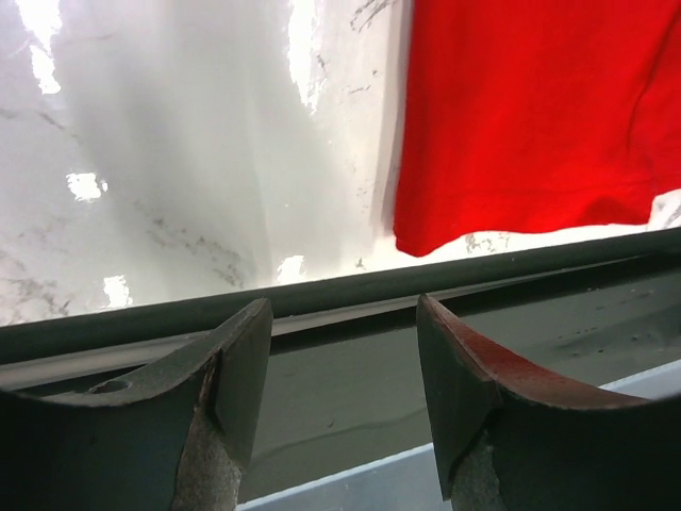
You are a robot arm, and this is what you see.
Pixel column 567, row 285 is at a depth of 9.4in.
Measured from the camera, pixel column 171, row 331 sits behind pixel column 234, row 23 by 1.9in.
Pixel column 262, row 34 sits 4.3in from the camera.
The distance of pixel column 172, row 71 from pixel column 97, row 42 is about 0.7in.
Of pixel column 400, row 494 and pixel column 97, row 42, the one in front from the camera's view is pixel column 97, row 42.
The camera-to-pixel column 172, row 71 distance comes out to 4.2in.
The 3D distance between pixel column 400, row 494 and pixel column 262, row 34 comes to 12.6in.
